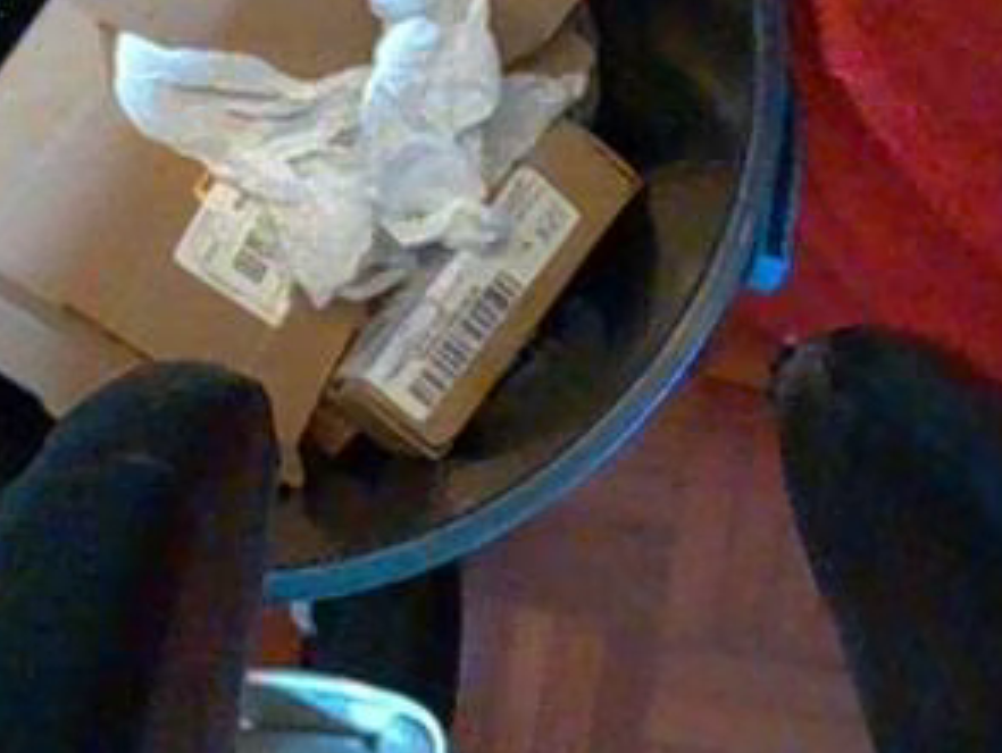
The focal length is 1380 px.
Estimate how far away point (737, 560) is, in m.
0.649
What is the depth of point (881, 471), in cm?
8.7
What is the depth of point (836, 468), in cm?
9.4
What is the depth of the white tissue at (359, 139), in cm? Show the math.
Real size ≈ 14.1 cm
Opposite edges: (215, 173), (584, 88)
Size in the image = √((584 - 215)² + (173 - 88)²) = 379 px
Depth = focal length × real size / size in the image = 1380 × 14.1 / 379 = 51.3 cm
